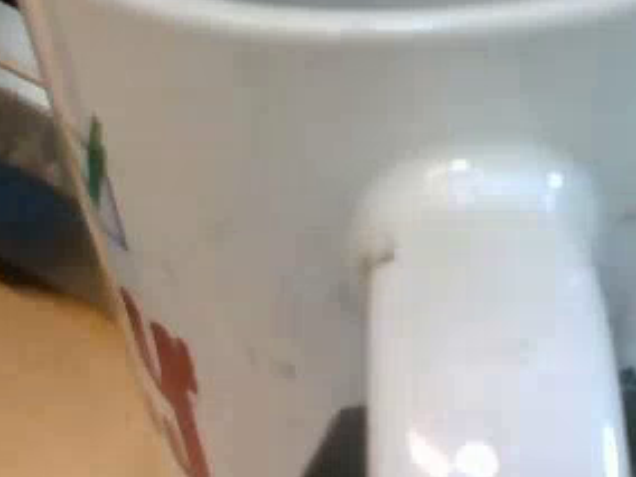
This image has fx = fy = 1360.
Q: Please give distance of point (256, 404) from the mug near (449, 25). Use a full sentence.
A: The straight-line distance between point (256, 404) and the mug near (449, 25) is 46mm.
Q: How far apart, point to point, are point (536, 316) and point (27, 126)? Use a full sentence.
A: The vector from point (536, 316) to point (27, 126) has a length of 171mm.
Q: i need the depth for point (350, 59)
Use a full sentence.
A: Looking through the camera, point (350, 59) is about 99mm away.
